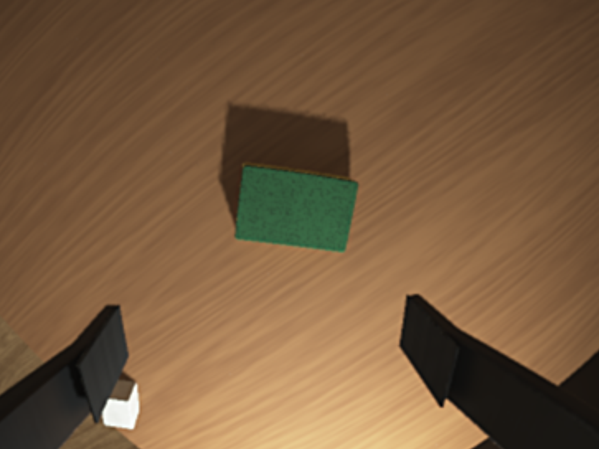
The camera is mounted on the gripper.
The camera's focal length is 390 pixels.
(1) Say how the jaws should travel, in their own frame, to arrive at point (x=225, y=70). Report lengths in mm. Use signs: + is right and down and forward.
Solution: -25, -137, 256
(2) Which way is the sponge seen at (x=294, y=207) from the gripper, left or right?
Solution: right
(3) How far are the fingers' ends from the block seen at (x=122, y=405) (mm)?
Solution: 360
